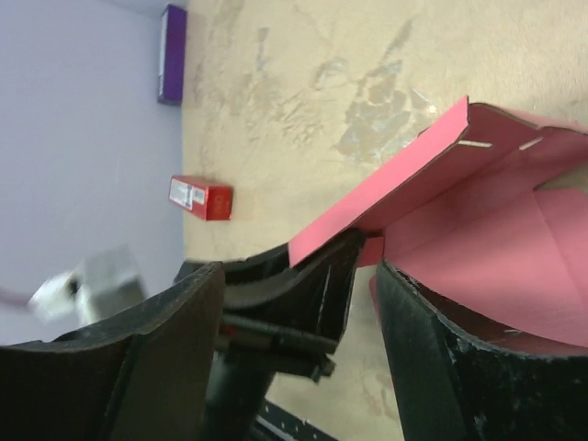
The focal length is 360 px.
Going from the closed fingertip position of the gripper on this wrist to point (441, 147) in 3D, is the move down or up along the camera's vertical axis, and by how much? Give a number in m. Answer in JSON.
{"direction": "up", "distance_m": 0.048}

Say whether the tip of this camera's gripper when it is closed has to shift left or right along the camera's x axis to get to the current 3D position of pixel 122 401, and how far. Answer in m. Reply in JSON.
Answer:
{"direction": "left", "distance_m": 0.032}

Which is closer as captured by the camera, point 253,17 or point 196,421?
point 196,421

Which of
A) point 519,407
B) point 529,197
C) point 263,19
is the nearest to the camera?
point 519,407

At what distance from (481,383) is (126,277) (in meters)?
0.15

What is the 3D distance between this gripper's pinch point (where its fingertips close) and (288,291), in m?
0.07

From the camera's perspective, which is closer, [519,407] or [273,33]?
[519,407]

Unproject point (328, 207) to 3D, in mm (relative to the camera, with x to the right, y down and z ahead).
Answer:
(26, -18, 344)

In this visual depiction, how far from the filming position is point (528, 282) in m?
0.20

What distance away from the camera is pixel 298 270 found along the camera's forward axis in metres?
0.23

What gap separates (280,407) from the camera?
1.341ft

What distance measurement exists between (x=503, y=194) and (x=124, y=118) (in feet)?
2.39

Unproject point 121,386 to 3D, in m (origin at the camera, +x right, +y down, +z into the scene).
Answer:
(-0.033, 0.029, 0.066)

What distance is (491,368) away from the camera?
0.06 metres

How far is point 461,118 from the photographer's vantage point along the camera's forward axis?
5.18 inches

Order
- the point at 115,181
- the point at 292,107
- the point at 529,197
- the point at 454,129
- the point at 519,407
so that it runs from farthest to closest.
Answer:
the point at 115,181
the point at 292,107
the point at 529,197
the point at 454,129
the point at 519,407

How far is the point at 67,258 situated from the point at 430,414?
2.383 feet

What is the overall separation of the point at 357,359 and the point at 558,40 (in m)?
0.26

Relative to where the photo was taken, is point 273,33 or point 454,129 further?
point 273,33

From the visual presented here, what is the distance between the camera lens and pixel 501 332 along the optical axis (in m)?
0.08

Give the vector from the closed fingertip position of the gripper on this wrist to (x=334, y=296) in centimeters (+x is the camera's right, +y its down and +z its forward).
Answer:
(2.4, 3.0, 9.8)

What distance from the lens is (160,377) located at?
8.3cm

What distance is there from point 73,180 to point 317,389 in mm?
593

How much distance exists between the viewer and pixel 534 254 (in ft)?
0.64

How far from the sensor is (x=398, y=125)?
27.5 centimetres

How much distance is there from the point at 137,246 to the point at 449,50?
0.66 m

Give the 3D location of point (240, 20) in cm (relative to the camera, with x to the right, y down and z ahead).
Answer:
(-8.8, -29.6, 51.6)
